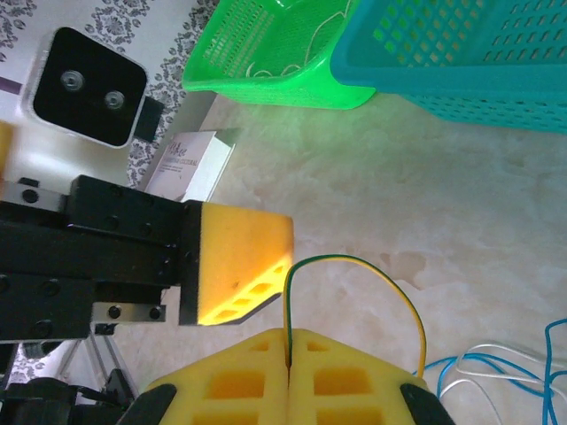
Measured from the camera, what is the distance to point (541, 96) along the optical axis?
145 mm

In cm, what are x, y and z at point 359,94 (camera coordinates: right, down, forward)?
(7.7, -12.4, 35.3)

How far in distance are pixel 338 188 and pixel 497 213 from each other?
15.0 centimetres

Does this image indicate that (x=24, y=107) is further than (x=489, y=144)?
No

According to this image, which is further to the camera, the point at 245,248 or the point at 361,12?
the point at 361,12

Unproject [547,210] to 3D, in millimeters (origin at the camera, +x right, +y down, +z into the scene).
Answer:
(166, -4, 217)

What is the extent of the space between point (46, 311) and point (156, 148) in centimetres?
62.4

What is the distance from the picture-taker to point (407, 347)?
243mm

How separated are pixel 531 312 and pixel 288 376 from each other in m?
0.20

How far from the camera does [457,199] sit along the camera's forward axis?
0.26m

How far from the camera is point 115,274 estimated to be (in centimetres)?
15.2

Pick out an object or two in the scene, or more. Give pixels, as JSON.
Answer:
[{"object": "yellow wire", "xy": [372, 268]}]

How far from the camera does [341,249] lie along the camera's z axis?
1.046 ft

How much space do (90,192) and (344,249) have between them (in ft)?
0.72

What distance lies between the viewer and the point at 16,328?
119 millimetres

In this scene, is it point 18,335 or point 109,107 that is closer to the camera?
point 18,335

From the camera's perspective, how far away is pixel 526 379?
190 mm

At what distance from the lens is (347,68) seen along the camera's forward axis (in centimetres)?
24.4
